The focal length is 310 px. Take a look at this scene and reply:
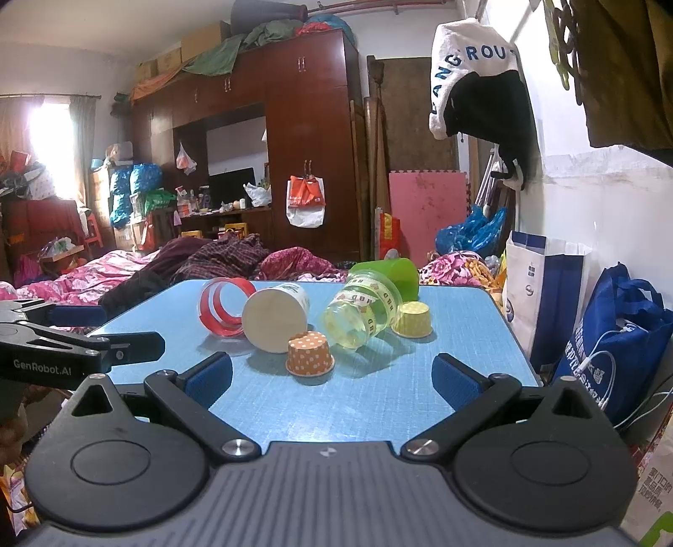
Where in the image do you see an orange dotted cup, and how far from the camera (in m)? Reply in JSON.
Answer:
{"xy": [308, 354], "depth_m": 0.289}

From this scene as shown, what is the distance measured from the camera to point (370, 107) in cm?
243.3

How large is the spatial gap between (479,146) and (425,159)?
497 mm

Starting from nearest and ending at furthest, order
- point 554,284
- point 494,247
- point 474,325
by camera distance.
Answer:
point 474,325
point 554,284
point 494,247

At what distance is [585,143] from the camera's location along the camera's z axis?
61.4 centimetres

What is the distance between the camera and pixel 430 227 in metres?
2.592

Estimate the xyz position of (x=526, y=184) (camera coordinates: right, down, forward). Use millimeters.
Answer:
(869, -454, 1192)

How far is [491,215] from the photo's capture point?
159.2 cm

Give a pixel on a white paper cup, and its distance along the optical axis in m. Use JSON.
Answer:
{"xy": [275, 319], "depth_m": 0.324}

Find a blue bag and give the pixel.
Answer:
[614,336]

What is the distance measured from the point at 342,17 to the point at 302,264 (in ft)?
8.641

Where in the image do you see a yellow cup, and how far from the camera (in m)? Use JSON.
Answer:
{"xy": [412, 319], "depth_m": 0.345}

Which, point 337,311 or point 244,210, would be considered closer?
point 337,311

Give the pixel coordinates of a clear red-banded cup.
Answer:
[219,309]

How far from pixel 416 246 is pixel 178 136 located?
2.540 metres

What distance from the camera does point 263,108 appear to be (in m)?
2.443

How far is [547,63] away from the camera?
2.336 ft

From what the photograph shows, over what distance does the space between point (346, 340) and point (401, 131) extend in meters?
2.647

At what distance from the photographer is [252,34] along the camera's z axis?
2.057 metres

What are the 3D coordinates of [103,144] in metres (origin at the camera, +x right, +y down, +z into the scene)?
(-2.701, -1.632, 2.657)

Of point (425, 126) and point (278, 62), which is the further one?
point (425, 126)

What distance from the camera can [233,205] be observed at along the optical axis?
8.933 feet

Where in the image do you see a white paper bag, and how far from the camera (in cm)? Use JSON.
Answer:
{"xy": [542, 286], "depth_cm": 64.3}
